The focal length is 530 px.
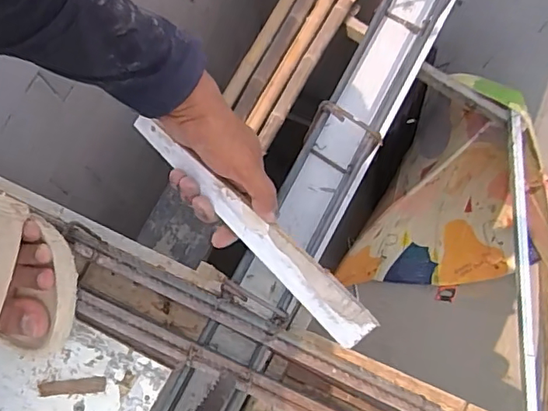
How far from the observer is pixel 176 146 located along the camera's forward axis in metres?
0.499

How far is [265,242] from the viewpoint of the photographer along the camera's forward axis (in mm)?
488

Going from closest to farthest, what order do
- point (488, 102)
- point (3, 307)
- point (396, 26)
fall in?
point (3, 307) < point (396, 26) < point (488, 102)

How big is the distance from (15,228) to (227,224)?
188mm

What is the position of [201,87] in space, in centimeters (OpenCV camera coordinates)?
(-5.9, -9.7, 43.7)

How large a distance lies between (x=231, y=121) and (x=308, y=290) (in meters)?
0.166

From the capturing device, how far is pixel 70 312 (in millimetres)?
464

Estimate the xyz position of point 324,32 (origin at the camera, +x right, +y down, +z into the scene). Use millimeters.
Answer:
(205, -706, 2207)

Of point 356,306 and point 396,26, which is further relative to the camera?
point 396,26

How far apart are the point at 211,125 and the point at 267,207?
0.088 meters

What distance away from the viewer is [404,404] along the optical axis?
46.8cm

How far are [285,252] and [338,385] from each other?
0.628 feet

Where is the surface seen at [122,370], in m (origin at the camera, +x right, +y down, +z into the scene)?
(-0.141, 0.154, 0.481)

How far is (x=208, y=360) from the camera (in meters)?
0.470

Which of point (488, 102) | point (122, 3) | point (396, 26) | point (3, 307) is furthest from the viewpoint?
point (488, 102)

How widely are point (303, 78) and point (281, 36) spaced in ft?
0.859

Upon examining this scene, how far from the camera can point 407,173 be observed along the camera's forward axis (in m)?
2.778

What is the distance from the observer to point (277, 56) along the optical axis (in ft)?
7.102

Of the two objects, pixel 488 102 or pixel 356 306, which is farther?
pixel 488 102

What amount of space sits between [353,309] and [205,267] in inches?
9.18

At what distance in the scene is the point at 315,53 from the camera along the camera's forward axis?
210.5cm

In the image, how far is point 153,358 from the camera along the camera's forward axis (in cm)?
49.1
